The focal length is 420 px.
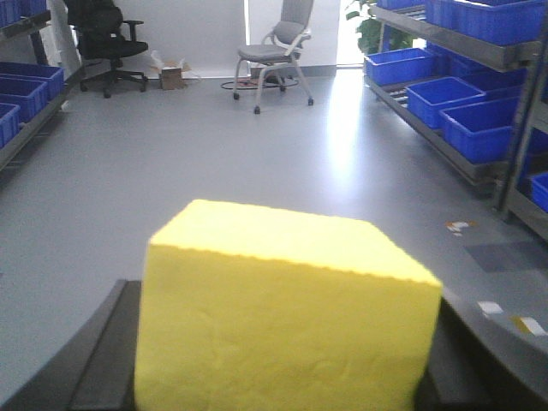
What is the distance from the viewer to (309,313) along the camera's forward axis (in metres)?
0.076

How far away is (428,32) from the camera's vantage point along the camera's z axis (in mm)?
2396

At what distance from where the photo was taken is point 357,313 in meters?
0.076

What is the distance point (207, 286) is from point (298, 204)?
2.150m

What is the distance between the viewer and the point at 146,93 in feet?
13.103

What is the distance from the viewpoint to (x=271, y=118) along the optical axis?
3.389 metres

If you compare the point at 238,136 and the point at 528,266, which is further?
the point at 238,136

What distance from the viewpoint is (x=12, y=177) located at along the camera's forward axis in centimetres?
247.1

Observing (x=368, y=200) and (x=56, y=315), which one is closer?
(x=56, y=315)

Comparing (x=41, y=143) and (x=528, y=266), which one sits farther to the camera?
(x=41, y=143)

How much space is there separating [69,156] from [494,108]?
254.7 cm

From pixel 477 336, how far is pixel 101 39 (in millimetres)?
4240

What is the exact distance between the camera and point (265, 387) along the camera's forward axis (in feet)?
0.263

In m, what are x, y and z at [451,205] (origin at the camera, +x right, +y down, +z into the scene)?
(0.890, 0.080, 2.163)

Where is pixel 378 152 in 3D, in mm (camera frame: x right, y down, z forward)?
(664, -239, 2766)

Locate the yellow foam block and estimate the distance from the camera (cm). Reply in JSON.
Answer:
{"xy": [282, 300], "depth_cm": 7.5}

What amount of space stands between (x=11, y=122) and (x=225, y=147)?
1245 mm

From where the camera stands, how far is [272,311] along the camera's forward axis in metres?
0.076
